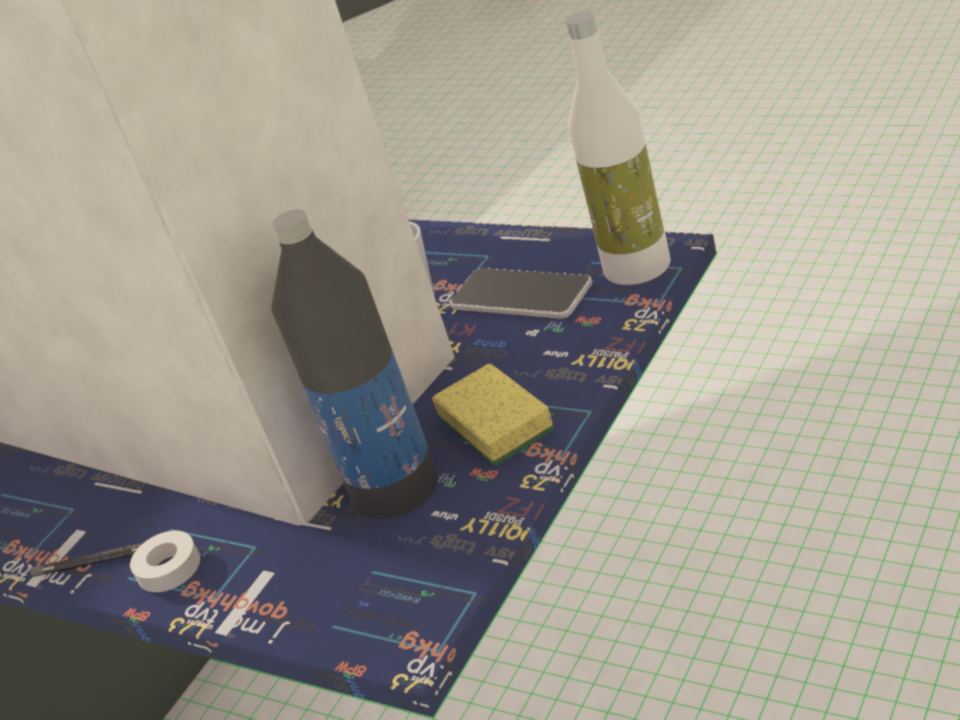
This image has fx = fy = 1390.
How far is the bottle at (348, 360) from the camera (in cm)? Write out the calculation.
Physical size: about 8.5 cm
Opposite edges: (301, 381), (389, 344)
Size in the image = sqrt((389 - 301)^2 + (381 - 344)^2) = 95 px
Distance = focal length * physical size / size in the image = 1390 * 8.5 / 95 = 124.4 cm
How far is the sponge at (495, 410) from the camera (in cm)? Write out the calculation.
Physical size: about 7.9 cm
Opposite edges: (468, 442), (518, 385)
Size in the image = sqrt((518 - 468)^2 + (442 - 385)^2) = 76 px
Distance = focal length * physical size / size in the image = 1390 * 7.9 / 76 = 144.5 cm
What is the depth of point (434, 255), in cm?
169.1
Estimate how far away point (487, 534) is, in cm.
126.3
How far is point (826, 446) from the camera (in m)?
2.39
